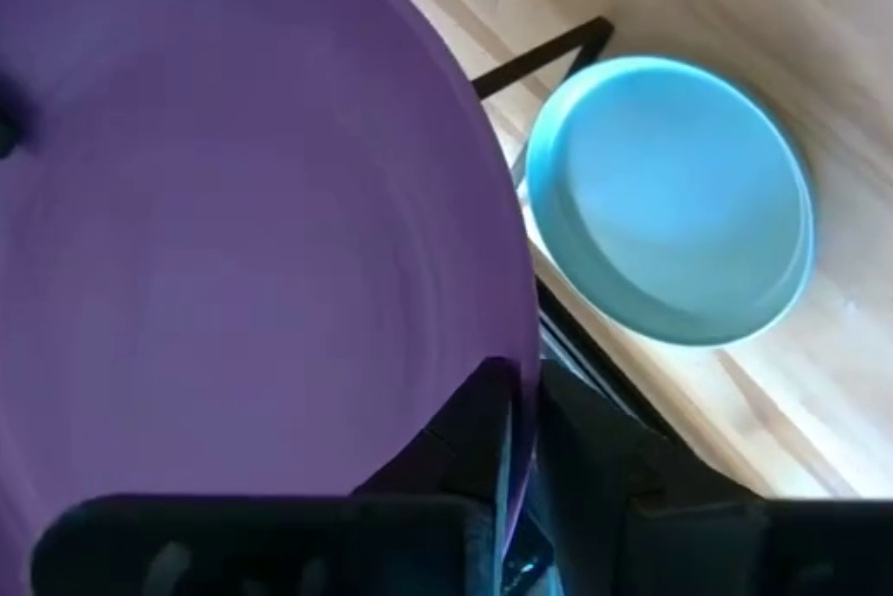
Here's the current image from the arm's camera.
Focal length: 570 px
Operator: If the robot turns its camera a little to the right, does the pale blue-green plate at column 671, row 196 move toward the middle of the view?
Robot: yes
Operator: To set a sponge in the same half of the image as the pale blue-green plate at column 671, row 196, should the robot put it in the left or right half?
Robot: right
